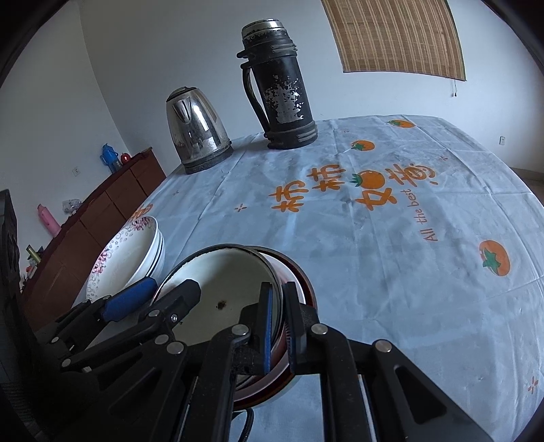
The distance from the camera to the surface at (129, 193) is 174.6 centimetres.
The camera is separated from the surface at (153, 335) by 8.3 centimetres.
Taking depth into account, the surface at (153, 335) and the surface at (128, 148) are 289.0 centimetres apart.
The distance between the camera and the surface at (128, 148) comes out to 202.6 centimetres.
The surface at (298, 120) sits 42.1 centimetres from the camera.
Between the surface at (217, 192) and the surface at (403, 167), the one that comes first in depth is the surface at (403, 167).
The surface at (383, 151) sits 35.2 centimetres from the camera.
The actual distance between the surface at (129, 193) and the surface at (217, 192) is close to 195.6 centimetres.
